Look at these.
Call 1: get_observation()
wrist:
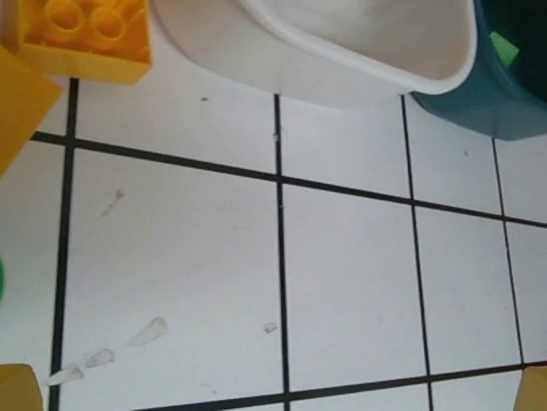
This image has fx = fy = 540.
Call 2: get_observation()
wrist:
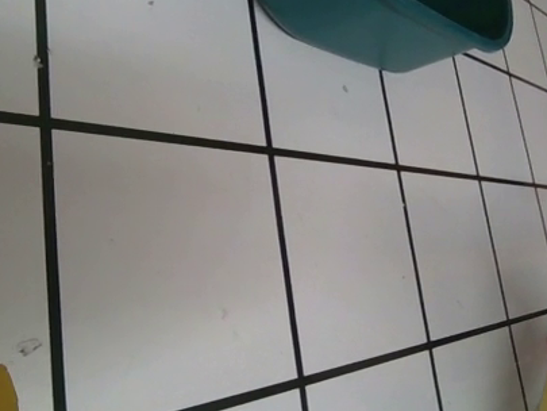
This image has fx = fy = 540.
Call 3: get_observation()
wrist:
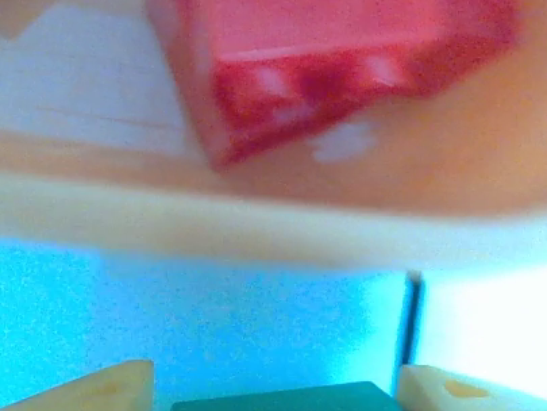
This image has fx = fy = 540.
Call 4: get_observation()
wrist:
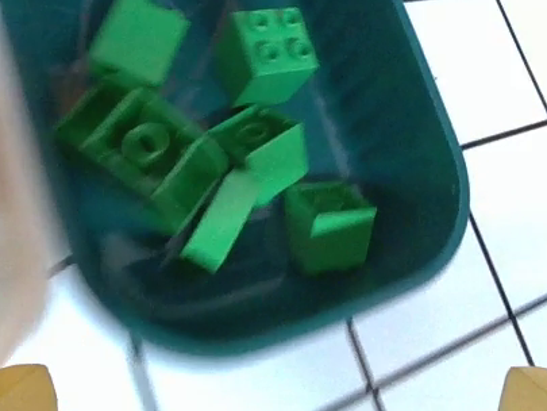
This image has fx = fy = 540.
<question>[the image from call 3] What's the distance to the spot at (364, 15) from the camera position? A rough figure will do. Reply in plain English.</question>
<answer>The spot at (364, 15) appears at a camera distance of 3 inches.</answer>
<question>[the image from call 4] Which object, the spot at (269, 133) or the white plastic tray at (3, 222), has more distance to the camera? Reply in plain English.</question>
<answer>From the camera's viewpoint, the farther of the spot at (269, 133) and the white plastic tray at (3, 222) is the spot at (269, 133).</answer>
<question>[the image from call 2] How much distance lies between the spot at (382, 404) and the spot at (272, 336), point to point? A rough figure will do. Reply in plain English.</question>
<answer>The segment joining the spot at (382, 404) and the spot at (272, 336) has a length of 3 inches.</answer>
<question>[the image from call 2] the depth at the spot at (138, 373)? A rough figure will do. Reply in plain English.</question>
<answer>The spot at (138, 373) appears at a camera distance of 7 inches.</answer>
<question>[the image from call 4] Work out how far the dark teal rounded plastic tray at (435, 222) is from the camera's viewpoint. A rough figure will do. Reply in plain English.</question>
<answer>The camera is separated from the dark teal rounded plastic tray at (435, 222) by 9 inches.</answer>
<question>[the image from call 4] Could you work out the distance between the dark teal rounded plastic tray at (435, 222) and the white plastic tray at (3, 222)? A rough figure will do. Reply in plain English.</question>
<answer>The Euclidean distance from the dark teal rounded plastic tray at (435, 222) to the white plastic tray at (3, 222) measures 7 inches.</answer>
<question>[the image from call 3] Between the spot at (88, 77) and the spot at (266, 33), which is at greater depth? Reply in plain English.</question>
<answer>Between the spot at (88, 77) and the spot at (266, 33), the one lying at greater depth is the spot at (88, 77).</answer>
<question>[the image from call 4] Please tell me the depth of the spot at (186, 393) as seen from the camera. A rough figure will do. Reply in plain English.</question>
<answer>The spot at (186, 393) has a depth from the camera of 9 inches.</answer>
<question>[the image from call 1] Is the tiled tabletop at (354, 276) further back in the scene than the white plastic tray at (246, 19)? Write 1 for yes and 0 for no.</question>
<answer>1</answer>
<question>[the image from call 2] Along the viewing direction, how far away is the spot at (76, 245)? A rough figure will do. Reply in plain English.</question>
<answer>From the lens, the spot at (76, 245) is about 7 inches away.</answer>
